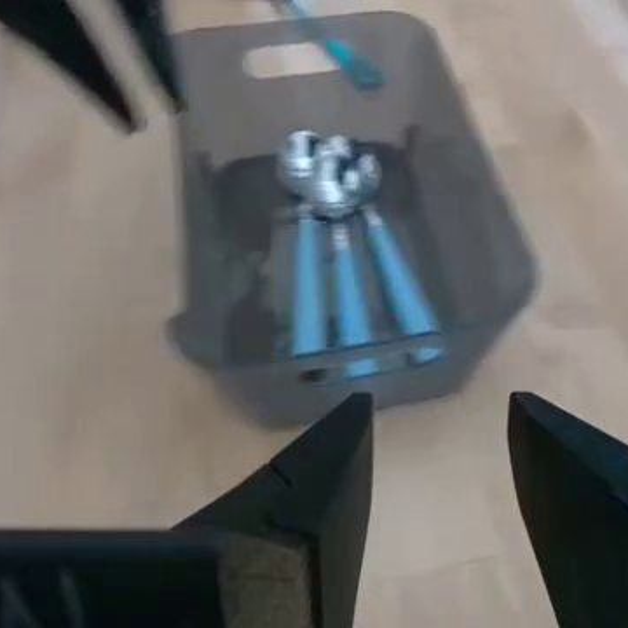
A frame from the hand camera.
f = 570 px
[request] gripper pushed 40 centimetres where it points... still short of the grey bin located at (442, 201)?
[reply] no
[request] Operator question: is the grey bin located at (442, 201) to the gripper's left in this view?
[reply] no
